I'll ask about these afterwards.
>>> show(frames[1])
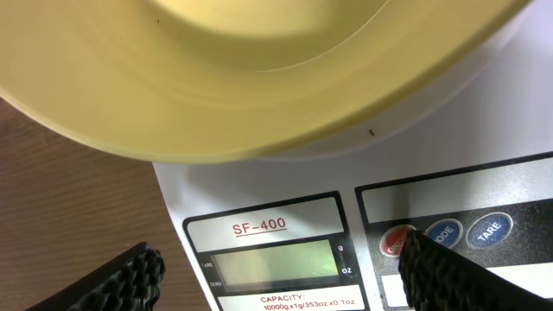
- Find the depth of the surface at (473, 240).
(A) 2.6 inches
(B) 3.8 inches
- B
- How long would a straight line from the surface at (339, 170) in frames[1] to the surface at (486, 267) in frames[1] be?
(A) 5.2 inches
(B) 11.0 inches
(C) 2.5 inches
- C
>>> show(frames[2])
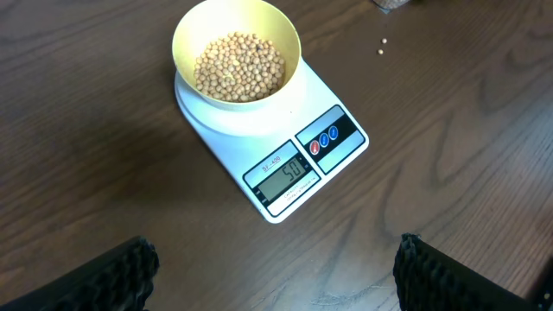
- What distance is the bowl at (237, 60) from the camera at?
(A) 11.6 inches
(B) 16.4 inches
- A
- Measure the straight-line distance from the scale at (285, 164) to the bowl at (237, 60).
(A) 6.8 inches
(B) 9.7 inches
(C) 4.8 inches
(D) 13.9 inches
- C
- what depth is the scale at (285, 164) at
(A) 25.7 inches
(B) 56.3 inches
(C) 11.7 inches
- C
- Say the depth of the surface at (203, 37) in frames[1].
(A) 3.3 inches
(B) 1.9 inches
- A
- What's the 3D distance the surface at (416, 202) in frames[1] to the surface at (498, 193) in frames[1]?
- 1.0 inches.
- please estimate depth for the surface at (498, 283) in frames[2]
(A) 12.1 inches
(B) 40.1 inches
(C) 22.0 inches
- A
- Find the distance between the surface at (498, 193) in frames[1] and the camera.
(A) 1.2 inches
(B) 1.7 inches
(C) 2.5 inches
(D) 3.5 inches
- D
